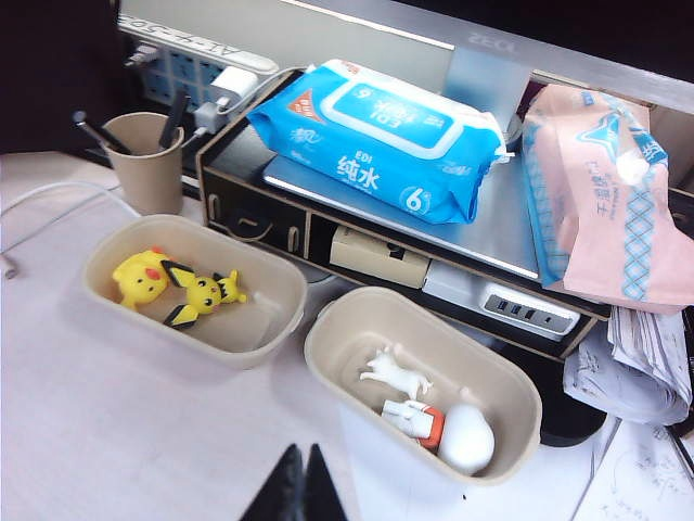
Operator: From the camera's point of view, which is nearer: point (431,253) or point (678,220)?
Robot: point (431,253)
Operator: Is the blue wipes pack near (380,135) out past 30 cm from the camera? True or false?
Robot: true
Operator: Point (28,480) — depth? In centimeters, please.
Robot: 34 cm
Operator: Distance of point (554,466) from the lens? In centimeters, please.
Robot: 41 cm
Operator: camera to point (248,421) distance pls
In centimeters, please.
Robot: 40 cm
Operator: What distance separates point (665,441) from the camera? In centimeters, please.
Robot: 44 cm
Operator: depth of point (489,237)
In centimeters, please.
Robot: 41 cm
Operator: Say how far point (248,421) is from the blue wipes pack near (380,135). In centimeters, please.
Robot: 25 cm
